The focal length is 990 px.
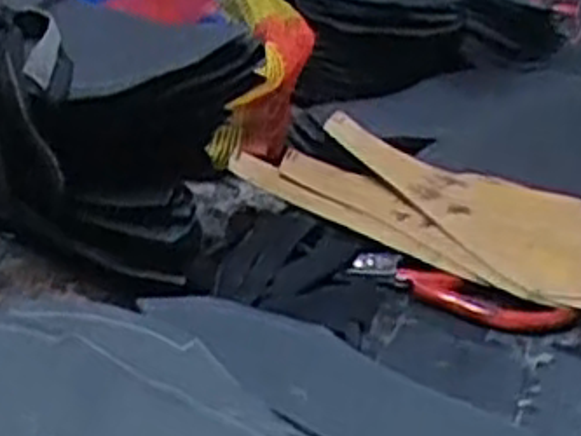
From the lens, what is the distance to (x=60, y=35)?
47.4 cm

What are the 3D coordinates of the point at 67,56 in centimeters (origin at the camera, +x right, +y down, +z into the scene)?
(-10.6, -7.7, 46.9)

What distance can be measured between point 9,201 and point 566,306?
0.30 metres

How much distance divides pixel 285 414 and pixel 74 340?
0.10m

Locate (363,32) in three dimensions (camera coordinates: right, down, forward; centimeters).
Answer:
(4.9, -12.5, 67.1)

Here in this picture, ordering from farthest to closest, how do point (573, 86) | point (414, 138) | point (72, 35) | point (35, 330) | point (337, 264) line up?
point (573, 86) → point (414, 138) → point (337, 264) → point (72, 35) → point (35, 330)

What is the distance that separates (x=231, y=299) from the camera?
1.596 ft

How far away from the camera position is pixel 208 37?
0.46 meters

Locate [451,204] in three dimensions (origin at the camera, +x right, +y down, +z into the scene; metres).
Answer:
(0.093, -0.007, 0.574)

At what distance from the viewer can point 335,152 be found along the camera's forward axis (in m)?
0.58

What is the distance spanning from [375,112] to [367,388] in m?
0.22

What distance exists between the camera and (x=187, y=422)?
1.323 ft

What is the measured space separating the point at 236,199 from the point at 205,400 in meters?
0.20

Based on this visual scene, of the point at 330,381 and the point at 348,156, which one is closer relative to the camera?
the point at 330,381

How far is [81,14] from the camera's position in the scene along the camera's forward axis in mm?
493

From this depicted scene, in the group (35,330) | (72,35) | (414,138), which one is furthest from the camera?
(414,138)

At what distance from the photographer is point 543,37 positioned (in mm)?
724

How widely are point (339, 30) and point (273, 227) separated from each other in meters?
0.20

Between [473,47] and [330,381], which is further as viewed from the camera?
[473,47]

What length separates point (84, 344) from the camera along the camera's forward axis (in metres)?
0.43

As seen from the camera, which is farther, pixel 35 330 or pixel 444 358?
pixel 444 358

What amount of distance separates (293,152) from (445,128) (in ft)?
0.36

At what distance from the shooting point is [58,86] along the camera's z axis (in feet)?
1.49
